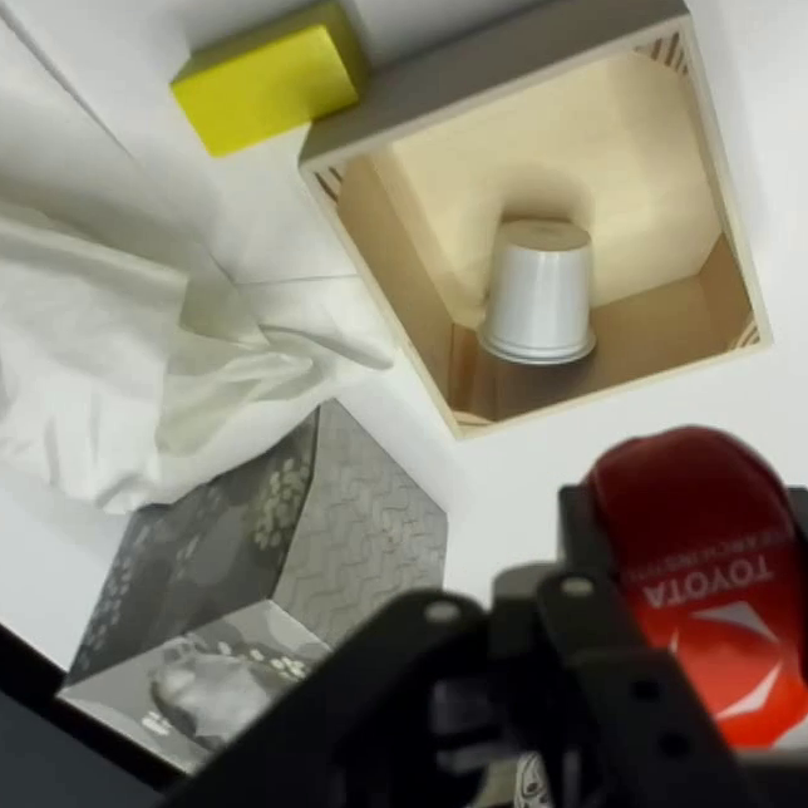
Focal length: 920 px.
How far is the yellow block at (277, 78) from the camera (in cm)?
31.0
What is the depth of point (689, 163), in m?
0.357
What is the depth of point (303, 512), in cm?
34.9
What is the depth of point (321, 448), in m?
0.384
